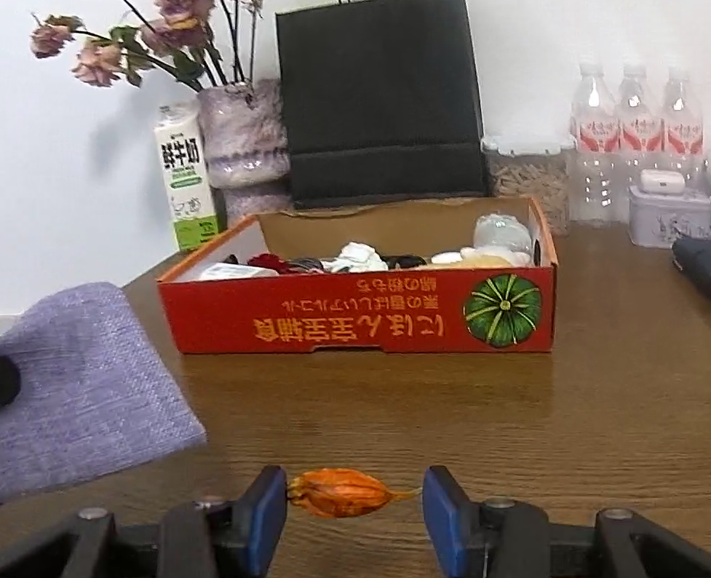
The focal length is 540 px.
When you look at this picture and think about how far things are from the camera, which would you say is nearer, the red cardboard box at (355, 328) or the black paper bag at (380, 95)?
A: the black paper bag B: the red cardboard box
B
For this image, determine the depth of the small orange dried pod at (344, 493).
A: 8.7 centimeters B: 5.5 centimeters C: 14.0 centimeters
C
Can you tell me which is farther away, pixel (677, 210) or pixel (538, 456)?
A: pixel (538, 456) B: pixel (677, 210)
B
Depth to pixel (416, 279), please.
A: 78.2 centimeters B: 39.1 centimeters
B
